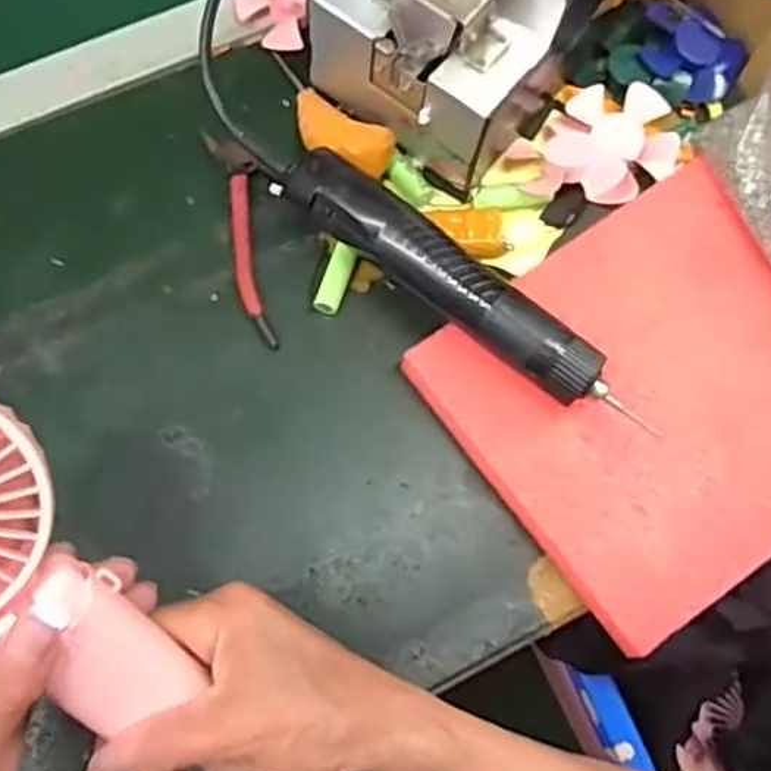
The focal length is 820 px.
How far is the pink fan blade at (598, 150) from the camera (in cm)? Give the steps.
Edge pixels: (541, 148), (681, 148)
Actual span across the line of sight ≈ 8.5 cm
Span in pixels = 681 - 541 = 140 px
Distance = focal length × actual span / span in pixels = 820 × 8.5 / 140 = 49.8 cm
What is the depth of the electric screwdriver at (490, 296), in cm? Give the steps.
Edge pixels: (292, 164), (657, 433)
Actual span across the line of sight ≈ 24.8 cm
Span in pixels = √((657 - 292)² + (433 - 164)²) = 453 px
Distance = focal length × actual span / span in pixels = 820 × 24.8 / 453 = 44.9 cm
